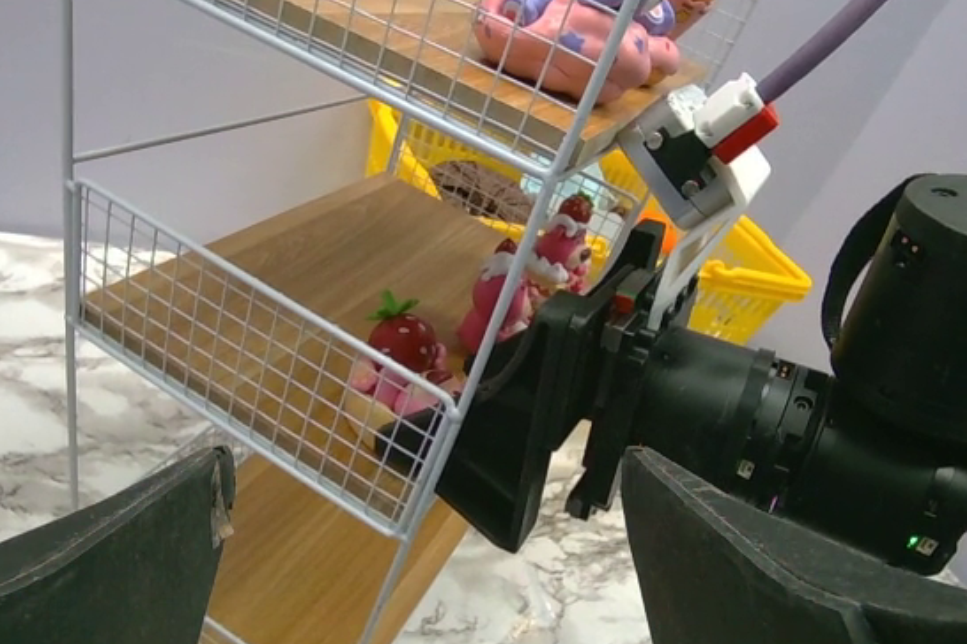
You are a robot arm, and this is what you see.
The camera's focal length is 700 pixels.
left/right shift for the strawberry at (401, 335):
left 0.7 inches
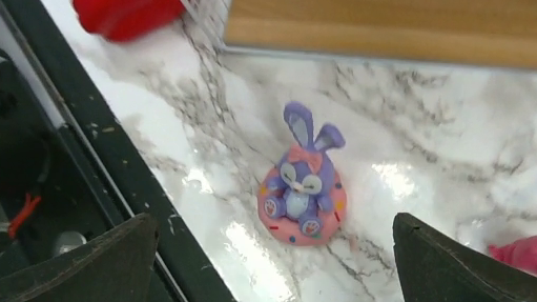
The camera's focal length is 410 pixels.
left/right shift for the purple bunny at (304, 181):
right 0.6 inches
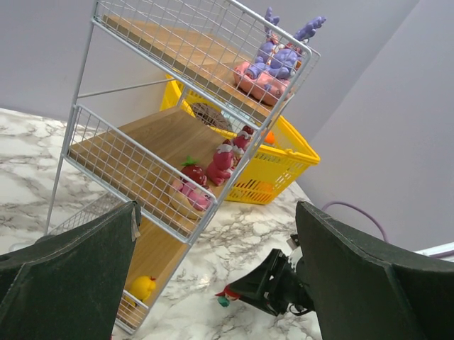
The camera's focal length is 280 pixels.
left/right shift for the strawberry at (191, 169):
left 1.6 inches
